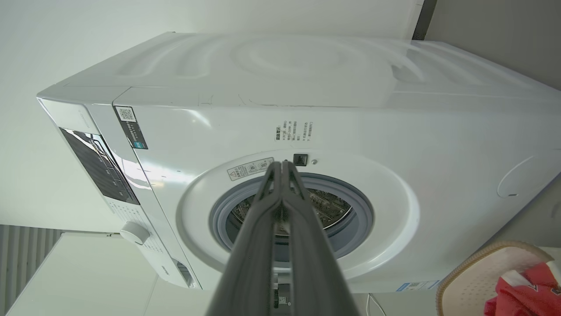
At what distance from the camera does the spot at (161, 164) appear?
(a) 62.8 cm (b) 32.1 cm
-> (b) 32.1 cm
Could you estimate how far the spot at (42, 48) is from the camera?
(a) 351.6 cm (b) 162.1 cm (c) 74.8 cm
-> (c) 74.8 cm
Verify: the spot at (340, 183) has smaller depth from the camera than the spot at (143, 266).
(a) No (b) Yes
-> (b) Yes
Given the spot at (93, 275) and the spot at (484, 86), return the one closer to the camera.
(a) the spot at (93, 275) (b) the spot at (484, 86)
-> (b) the spot at (484, 86)
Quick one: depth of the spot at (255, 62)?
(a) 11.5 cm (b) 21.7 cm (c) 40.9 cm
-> (c) 40.9 cm
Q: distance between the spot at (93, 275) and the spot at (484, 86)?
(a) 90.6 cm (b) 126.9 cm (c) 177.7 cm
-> (c) 177.7 cm
